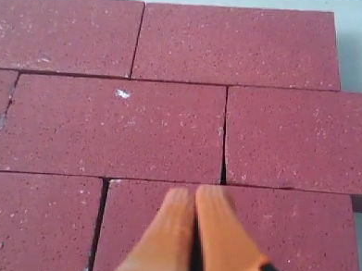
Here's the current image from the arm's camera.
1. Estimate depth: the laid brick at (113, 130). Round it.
49 centimeters
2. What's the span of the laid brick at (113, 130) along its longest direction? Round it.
24 centimeters
